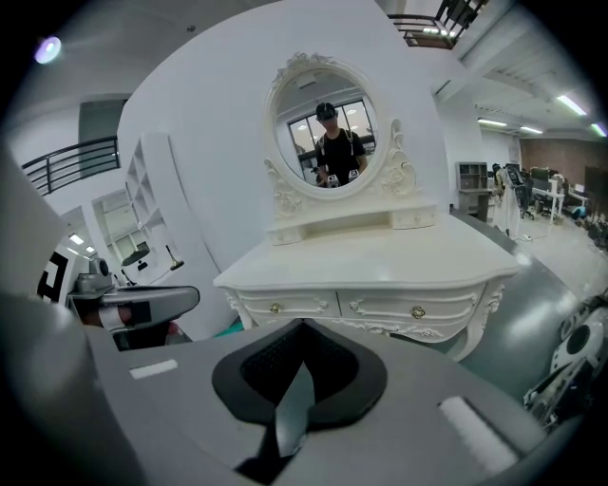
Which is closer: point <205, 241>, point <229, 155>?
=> Point <229, 155>.
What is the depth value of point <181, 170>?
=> 0.847 m.
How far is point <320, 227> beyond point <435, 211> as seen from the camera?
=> 0.224 m.
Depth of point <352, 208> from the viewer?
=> 0.585 m.
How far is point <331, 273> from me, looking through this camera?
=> 0.370 m.
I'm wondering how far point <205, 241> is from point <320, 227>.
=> 1.039 m.
